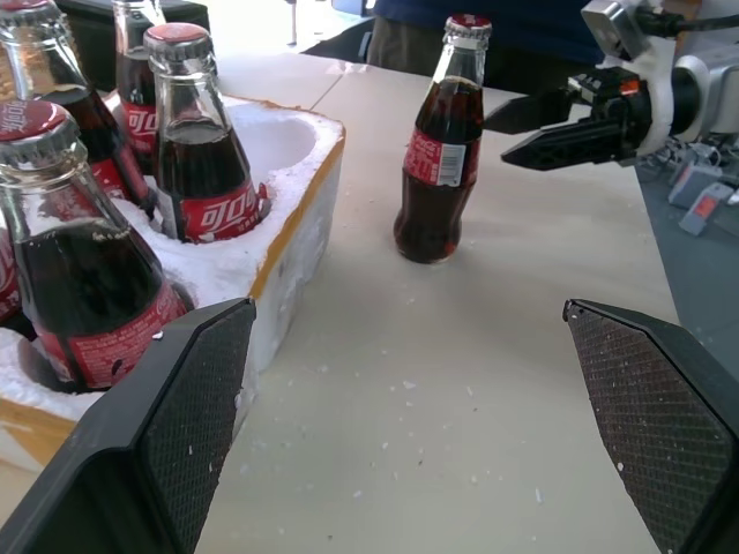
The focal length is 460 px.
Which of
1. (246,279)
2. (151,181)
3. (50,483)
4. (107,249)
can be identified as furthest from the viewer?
(151,181)

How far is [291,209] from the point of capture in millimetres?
251

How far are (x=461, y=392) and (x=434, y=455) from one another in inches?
1.82

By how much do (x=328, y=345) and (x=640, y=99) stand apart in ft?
0.892

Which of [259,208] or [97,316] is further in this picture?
[259,208]

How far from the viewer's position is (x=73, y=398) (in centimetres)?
15.9

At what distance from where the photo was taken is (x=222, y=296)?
0.668 ft

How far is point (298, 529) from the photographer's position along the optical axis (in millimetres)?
221

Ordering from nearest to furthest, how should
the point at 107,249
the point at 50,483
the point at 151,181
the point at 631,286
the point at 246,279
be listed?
the point at 50,483 → the point at 107,249 → the point at 246,279 → the point at 151,181 → the point at 631,286

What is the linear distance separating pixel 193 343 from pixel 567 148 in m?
0.322

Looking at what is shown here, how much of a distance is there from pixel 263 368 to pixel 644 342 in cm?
23.3

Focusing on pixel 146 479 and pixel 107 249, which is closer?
pixel 146 479

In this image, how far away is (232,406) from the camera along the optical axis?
0.285ft

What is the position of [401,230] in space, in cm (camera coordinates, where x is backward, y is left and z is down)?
(-36.8, -2.5, -3.9)

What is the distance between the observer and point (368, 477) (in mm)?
243

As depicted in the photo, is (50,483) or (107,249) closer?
(50,483)

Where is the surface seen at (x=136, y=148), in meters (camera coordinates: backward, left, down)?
(-0.302, 0.155, -0.087)

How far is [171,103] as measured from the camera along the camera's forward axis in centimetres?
20.8

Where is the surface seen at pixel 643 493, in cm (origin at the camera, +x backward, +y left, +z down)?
(-7.4, -4.5, 3.6)

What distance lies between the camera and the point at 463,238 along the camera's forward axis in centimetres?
40.2

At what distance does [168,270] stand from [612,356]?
0.189 meters

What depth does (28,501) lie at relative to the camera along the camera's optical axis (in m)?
0.052
